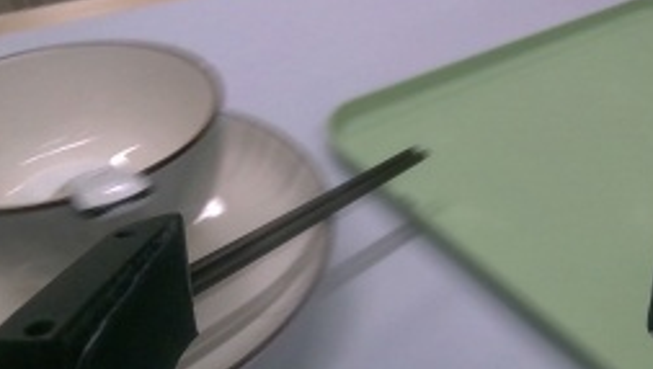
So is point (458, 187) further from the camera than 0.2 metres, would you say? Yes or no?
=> Yes
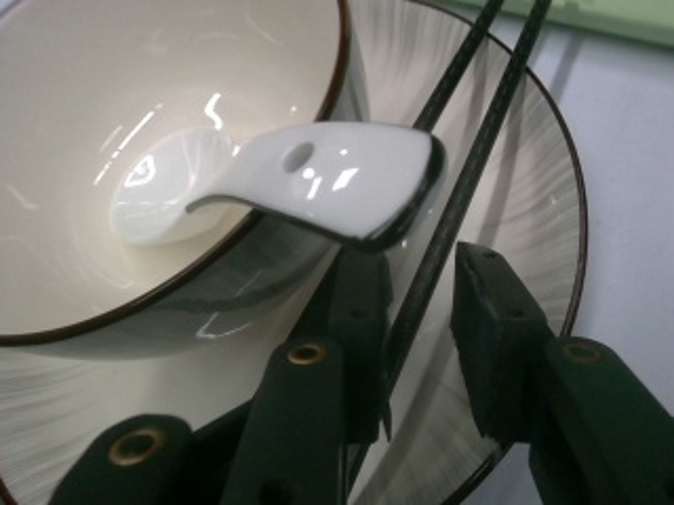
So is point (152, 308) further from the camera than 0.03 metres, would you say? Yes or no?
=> Yes
